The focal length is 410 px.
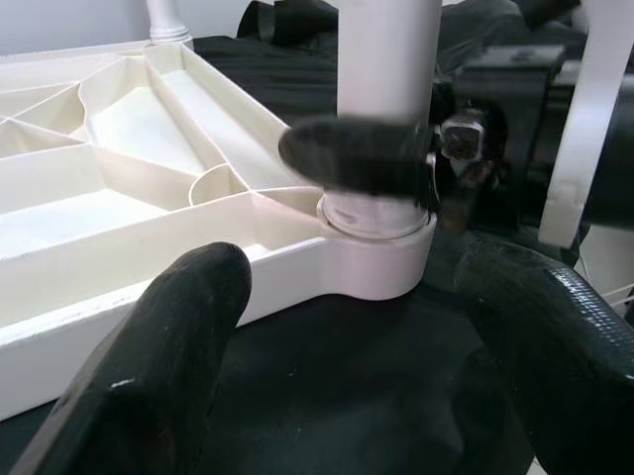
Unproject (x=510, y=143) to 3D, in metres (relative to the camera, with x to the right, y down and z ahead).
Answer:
(0.054, -0.027, 0.115)

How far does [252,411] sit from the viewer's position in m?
0.149

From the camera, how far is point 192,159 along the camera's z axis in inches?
10.69

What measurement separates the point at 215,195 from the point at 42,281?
3.43 inches

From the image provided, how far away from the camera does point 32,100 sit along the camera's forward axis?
1.098 ft

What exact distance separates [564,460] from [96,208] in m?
0.242

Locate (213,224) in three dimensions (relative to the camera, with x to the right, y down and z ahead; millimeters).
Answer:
(-51, -7, 189)

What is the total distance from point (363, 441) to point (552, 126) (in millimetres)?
116

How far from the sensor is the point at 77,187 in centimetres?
23.7

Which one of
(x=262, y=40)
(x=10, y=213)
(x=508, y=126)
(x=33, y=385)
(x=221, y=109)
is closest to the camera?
(x=508, y=126)

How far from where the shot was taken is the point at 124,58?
382 millimetres

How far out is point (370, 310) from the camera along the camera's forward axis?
0.623 feet

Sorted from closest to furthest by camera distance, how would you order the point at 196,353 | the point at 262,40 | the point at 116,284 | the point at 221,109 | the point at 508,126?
1. the point at 196,353
2. the point at 508,126
3. the point at 116,284
4. the point at 221,109
5. the point at 262,40

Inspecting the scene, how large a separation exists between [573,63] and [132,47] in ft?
1.544

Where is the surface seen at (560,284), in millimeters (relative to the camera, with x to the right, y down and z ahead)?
(40, 8, 68)

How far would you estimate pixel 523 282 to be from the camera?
7.3 centimetres

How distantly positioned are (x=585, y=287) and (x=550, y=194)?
5.1 centimetres

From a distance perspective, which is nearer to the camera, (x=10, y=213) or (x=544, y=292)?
(x=544, y=292)

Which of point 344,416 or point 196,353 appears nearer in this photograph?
point 196,353

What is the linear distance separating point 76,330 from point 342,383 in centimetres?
10.0

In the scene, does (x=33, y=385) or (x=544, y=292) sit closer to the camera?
(x=544, y=292)

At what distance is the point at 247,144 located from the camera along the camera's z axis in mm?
294

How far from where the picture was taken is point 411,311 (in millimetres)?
187
